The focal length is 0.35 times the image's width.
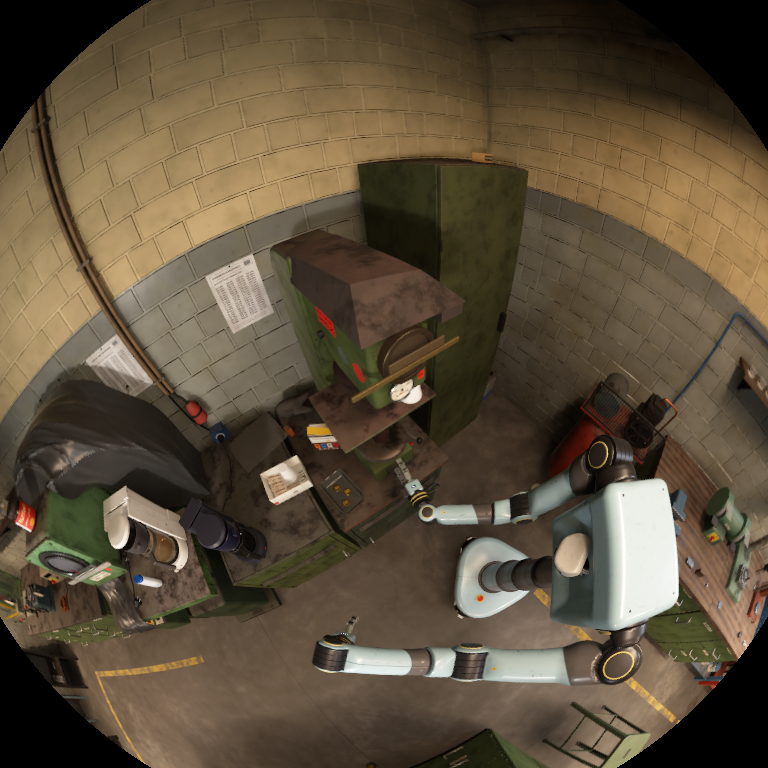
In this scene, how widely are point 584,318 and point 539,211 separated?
0.678m

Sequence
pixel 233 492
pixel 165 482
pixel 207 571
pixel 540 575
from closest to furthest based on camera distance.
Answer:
pixel 540 575 < pixel 207 571 < pixel 165 482 < pixel 233 492

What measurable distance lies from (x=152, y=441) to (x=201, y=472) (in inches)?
16.17

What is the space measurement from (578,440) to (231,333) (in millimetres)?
1850

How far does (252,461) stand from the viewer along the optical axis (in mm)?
1218

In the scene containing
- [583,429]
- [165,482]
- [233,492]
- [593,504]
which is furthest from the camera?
[583,429]

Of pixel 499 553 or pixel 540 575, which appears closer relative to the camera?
pixel 540 575

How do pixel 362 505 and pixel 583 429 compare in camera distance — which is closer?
pixel 362 505

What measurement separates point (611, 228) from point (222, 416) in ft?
7.373

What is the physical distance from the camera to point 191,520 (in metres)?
0.719

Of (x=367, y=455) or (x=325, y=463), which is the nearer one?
(x=367, y=455)

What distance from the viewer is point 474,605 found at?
1.071 m

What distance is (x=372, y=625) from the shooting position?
3.997 feet

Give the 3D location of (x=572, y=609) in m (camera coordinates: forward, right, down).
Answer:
(0.345, 0.420, 0.503)

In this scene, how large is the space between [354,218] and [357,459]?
1.101m

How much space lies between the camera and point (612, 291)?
1022mm

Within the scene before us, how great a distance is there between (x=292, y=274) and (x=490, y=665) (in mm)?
1047

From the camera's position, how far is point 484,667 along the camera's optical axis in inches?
12.79

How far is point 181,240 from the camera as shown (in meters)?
0.690

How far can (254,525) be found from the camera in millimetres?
1001

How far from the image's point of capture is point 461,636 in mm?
1109

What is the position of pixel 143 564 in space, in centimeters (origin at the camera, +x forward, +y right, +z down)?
(67.5, -108.9, 81.7)

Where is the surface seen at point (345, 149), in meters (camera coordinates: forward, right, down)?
(0.811, -0.158, -0.964)
